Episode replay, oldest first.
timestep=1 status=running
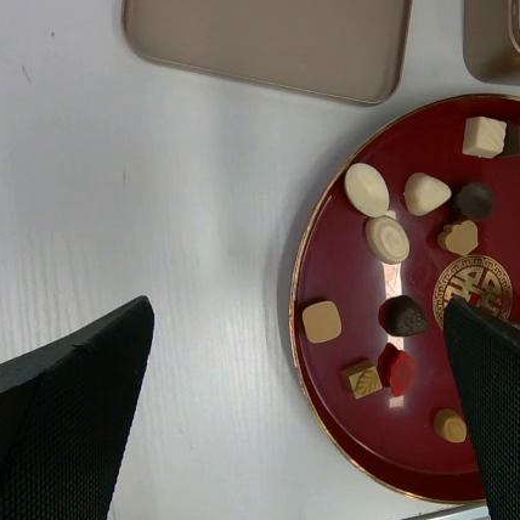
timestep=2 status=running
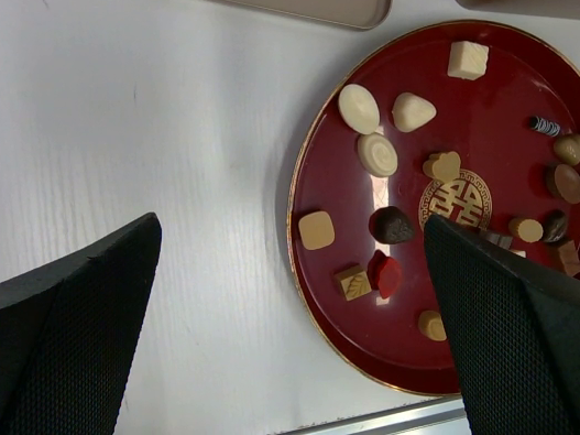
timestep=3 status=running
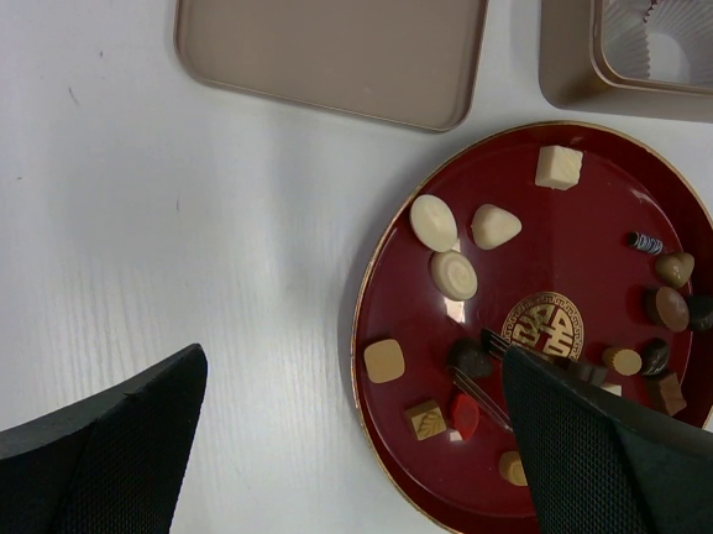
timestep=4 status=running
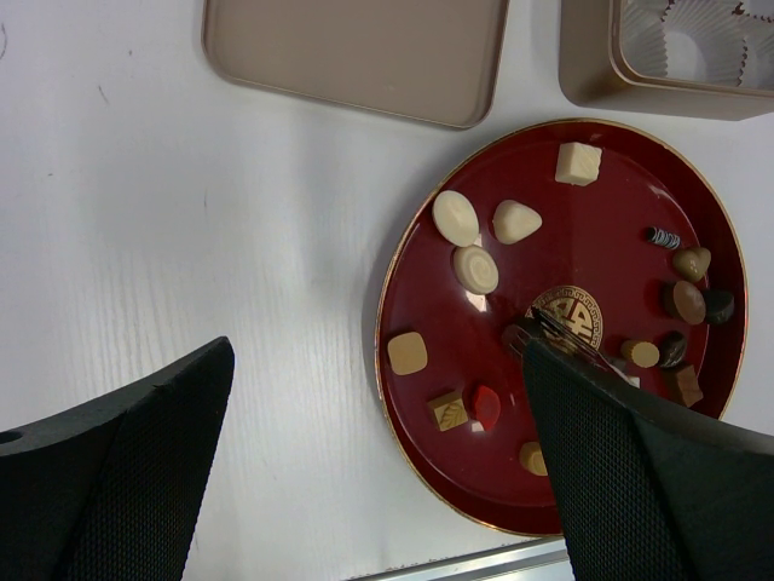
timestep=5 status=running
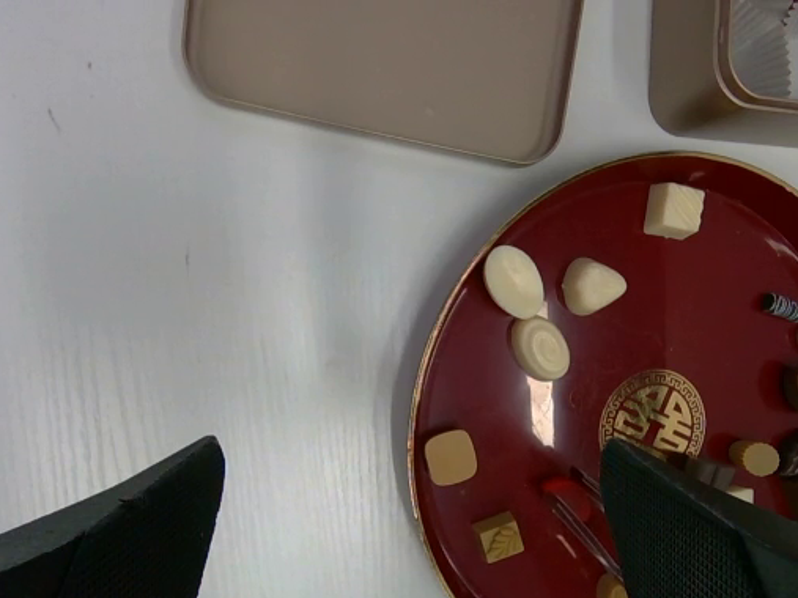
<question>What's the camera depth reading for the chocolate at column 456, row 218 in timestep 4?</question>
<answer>31.1 cm</answer>
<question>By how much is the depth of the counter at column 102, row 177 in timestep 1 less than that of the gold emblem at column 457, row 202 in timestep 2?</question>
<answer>6.2 cm</answer>
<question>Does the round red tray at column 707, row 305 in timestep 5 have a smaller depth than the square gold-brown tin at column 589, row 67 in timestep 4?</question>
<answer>no</answer>
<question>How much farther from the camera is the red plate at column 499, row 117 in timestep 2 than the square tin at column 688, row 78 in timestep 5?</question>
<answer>5.9 cm</answer>
